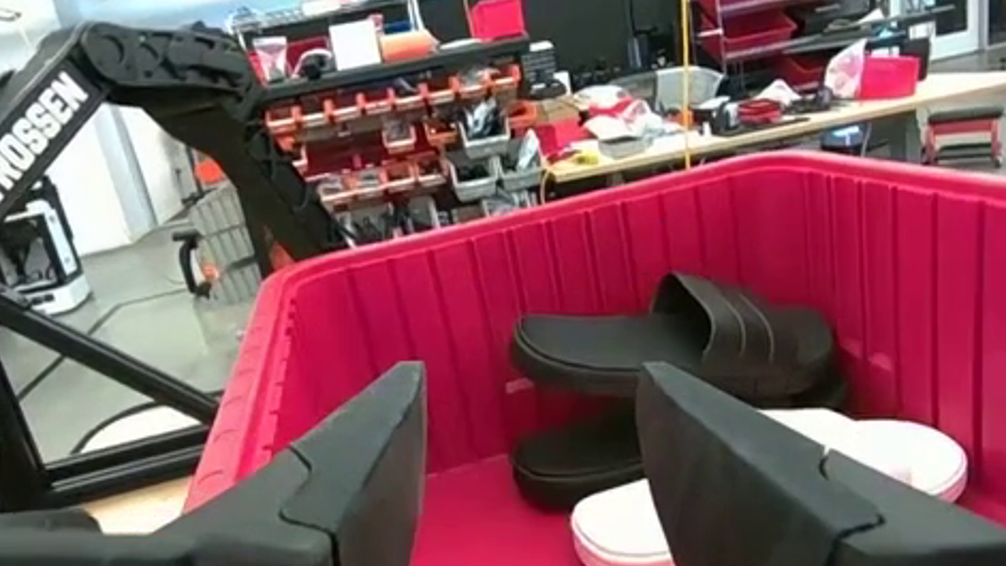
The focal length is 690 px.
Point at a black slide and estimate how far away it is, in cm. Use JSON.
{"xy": [757, 349], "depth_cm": 46.9}
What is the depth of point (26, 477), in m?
0.640
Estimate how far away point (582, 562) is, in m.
0.431
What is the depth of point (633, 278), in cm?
55.1
